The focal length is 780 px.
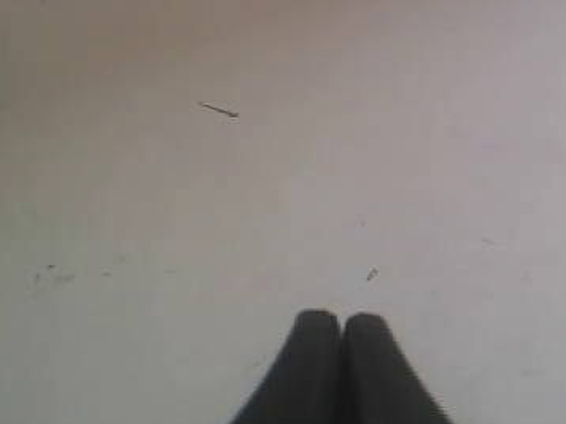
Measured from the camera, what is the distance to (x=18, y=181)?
18.44 inches

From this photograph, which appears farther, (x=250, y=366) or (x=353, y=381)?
(x=250, y=366)

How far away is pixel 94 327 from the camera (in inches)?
14.34

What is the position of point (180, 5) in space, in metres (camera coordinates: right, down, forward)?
(-0.082, -0.166, 0.628)

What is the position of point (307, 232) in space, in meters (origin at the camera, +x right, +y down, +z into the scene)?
(0.012, 0.010, 0.388)

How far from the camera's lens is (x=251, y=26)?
577 mm

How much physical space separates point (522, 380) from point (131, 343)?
0.545 feet

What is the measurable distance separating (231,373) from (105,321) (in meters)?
0.072

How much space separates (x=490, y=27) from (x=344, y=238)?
0.220 m

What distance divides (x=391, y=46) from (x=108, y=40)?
0.724 ft

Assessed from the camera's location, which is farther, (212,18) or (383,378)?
(212,18)

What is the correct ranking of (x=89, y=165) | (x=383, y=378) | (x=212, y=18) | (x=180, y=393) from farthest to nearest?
(x=212, y=18), (x=89, y=165), (x=180, y=393), (x=383, y=378)

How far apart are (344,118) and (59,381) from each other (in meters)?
0.214

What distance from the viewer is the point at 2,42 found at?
627mm

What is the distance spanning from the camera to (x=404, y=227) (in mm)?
377

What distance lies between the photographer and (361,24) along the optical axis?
0.547 m

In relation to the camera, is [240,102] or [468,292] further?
[240,102]

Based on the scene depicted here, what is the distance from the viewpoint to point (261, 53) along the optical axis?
1.777 ft

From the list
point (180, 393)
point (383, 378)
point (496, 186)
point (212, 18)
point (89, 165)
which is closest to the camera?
point (383, 378)

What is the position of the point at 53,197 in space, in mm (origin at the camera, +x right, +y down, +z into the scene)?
(-127, -9, 449)

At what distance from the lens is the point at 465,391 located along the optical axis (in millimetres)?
302

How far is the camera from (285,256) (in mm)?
378

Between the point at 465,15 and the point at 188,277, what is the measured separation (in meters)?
0.284
